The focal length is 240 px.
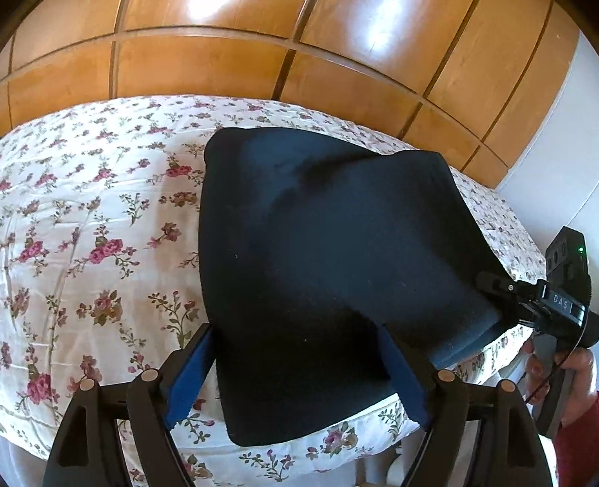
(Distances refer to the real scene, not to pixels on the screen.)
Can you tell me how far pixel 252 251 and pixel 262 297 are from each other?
2.7 centimetres

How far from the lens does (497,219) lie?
57.0cm

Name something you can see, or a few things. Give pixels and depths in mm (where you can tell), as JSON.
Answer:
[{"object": "flowery bed", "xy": [88, 220]}, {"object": "dark pants", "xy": [304, 268], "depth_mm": 134}, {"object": "brown wooden wardrobe", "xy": [265, 55], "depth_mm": 387}]

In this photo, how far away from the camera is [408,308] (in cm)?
13.7

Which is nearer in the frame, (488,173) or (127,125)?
(127,125)

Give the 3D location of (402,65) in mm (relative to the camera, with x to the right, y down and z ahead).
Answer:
(255, -447, 439)

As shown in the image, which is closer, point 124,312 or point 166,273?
point 124,312

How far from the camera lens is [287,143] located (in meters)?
0.187

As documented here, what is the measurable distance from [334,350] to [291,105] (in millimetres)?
502

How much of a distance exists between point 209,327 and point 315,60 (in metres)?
0.545

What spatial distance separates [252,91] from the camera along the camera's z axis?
17.60 inches

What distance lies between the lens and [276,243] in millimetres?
138

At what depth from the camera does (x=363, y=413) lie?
0.126m

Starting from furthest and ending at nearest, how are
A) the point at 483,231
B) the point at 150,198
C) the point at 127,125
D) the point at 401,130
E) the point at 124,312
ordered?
the point at 401,130 → the point at 483,231 → the point at 127,125 → the point at 150,198 → the point at 124,312

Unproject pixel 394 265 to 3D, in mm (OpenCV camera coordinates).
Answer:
(64, 14, 154)

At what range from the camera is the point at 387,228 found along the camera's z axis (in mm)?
171

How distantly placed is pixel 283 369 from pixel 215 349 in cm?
3.5

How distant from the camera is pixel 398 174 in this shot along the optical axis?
0.210 m
